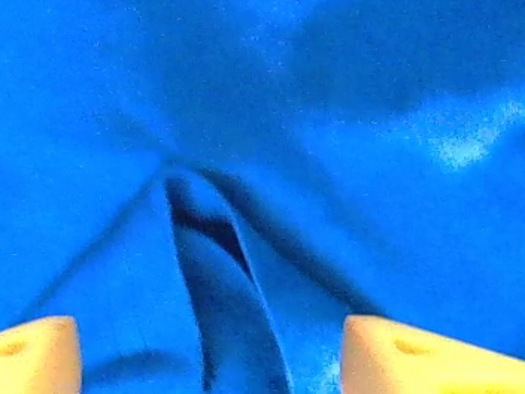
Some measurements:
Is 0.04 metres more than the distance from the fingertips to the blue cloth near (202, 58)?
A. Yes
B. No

B

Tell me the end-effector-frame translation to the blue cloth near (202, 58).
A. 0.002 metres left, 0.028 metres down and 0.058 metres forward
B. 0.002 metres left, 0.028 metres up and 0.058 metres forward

B

